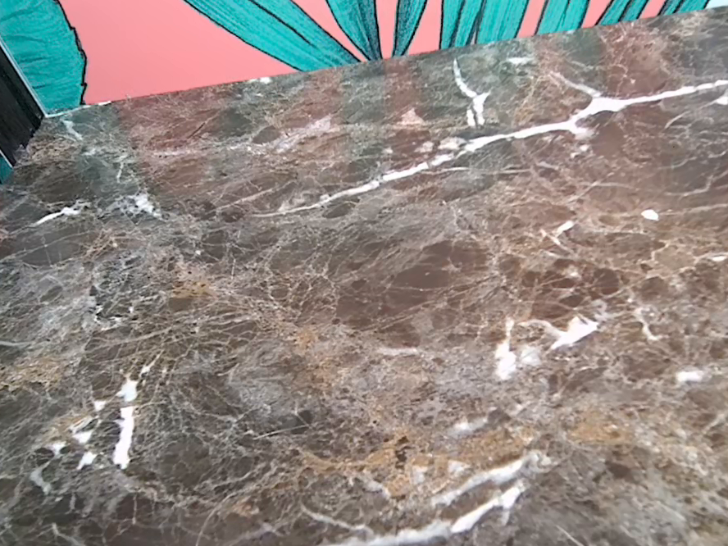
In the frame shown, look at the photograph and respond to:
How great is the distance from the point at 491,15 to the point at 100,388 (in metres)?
0.335

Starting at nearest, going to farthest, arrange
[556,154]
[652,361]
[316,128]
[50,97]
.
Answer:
[652,361] < [556,154] < [316,128] < [50,97]

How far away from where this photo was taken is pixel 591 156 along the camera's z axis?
27.6cm

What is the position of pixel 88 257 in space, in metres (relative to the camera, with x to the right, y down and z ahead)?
(-0.139, -0.005, 0.293)

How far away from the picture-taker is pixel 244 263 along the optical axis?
268mm

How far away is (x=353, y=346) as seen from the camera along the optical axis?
0.221 m

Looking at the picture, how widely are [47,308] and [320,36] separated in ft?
0.830

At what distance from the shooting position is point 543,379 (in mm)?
194

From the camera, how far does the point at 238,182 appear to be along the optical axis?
31.5cm

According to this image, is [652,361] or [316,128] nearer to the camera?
[652,361]

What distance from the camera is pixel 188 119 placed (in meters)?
0.371

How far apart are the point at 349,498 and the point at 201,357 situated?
0.297 feet

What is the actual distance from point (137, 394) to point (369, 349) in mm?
96

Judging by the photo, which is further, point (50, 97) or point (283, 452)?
point (50, 97)

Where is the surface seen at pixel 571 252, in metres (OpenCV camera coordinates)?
(0.089, -0.007, 0.234)

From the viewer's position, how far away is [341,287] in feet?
0.804

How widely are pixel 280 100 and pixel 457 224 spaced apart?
164 millimetres

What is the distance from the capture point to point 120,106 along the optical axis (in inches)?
15.71

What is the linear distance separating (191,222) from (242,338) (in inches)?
3.46

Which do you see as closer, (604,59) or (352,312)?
(352,312)

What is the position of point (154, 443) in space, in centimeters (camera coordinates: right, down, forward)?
(-7.8, 6.1, 20.7)

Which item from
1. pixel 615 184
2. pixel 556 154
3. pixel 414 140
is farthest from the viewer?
pixel 414 140

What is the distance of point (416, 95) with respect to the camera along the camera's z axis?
1.125ft
